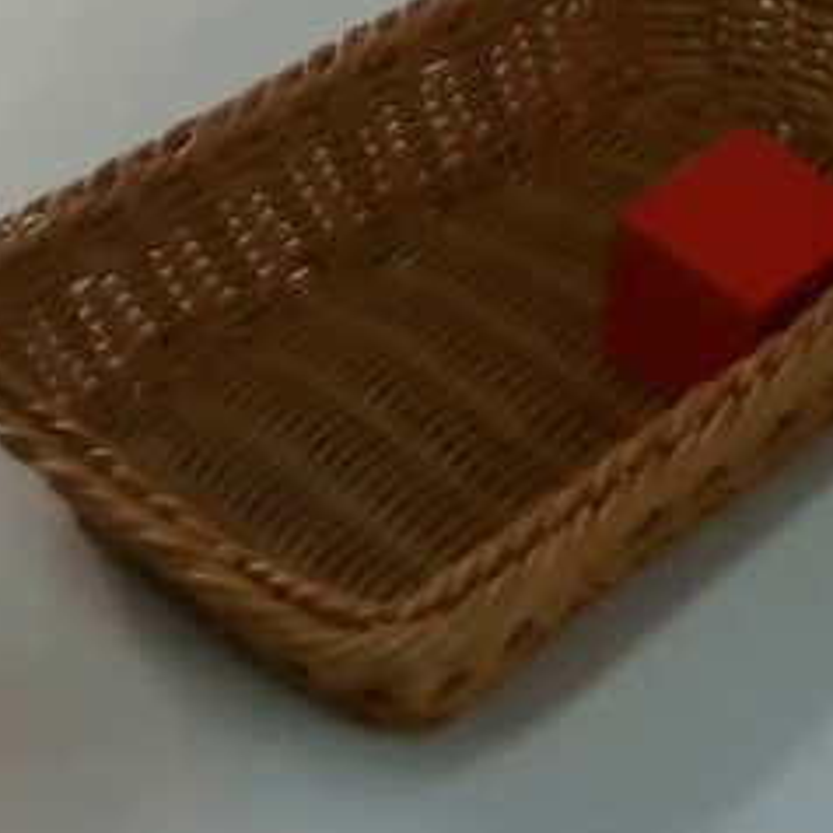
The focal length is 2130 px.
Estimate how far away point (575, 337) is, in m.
0.57
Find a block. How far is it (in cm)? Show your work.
Pixel: (726, 246)
Edges: (604, 343), (820, 176)
Span in pixels = sqrt((820 - 604)^2 + (343 - 176)^2) = 273 px
Physical span: about 6.8 cm
Depth = focal length * physical span / span in pixels = 2130 * 6.8 / 273 = 53.1 cm
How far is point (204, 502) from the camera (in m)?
0.54
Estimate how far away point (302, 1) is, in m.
0.72
